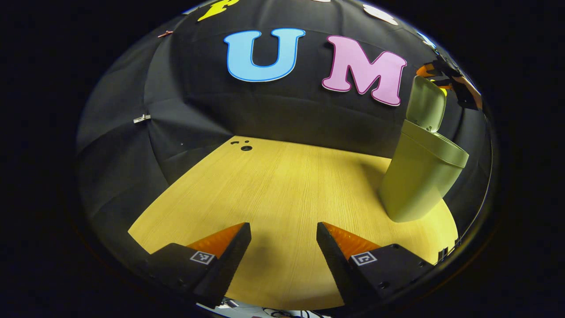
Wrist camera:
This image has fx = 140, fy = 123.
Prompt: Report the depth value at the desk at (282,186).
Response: 17.3 inches

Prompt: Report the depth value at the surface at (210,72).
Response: 17.5 inches

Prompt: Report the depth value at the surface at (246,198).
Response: 15.0 inches

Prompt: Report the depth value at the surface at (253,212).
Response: 13.3 inches

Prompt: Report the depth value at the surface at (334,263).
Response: 3.3 inches

